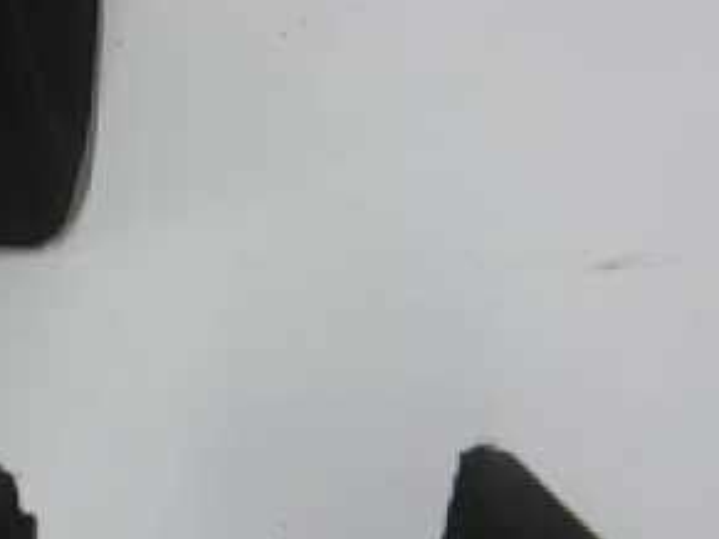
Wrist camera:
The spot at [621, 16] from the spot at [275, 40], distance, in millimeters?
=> approx. 128 mm
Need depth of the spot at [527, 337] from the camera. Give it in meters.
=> approx. 0.378 m
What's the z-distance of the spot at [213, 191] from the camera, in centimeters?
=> approx. 39.9 cm
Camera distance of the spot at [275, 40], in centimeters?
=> approx. 44.0 cm
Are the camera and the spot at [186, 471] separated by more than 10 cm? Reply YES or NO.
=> YES
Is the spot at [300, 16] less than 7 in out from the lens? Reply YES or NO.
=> NO
